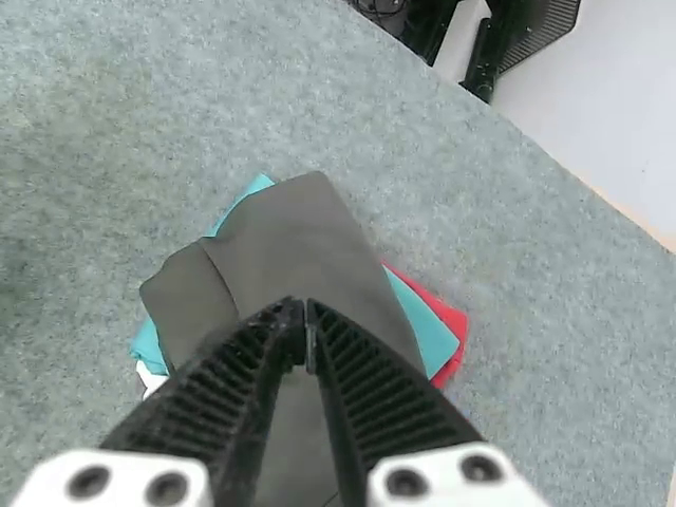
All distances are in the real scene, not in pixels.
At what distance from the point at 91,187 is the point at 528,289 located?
338 mm

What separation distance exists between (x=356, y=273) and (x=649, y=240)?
13.74 inches

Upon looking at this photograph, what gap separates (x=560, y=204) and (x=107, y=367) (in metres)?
0.382

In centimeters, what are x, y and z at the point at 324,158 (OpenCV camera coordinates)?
(-0.6, -6.5, 35.3)

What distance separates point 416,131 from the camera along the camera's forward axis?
0.386 meters

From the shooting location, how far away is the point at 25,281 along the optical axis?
27.5 cm

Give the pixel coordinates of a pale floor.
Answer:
[602, 95]

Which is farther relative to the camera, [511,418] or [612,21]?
[612,21]

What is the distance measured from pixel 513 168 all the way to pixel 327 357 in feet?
1.171

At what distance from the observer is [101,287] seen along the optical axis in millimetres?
288

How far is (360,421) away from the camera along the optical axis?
0.300 feet

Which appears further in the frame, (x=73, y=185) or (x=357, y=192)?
(x=357, y=192)

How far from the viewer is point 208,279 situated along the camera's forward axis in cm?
25.3

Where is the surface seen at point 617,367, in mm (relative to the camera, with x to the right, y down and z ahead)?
(253, 106, 428)

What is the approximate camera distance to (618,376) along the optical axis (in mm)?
427

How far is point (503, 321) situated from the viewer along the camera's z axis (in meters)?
0.390

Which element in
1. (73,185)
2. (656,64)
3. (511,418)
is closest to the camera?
(73,185)

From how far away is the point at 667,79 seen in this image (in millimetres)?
682
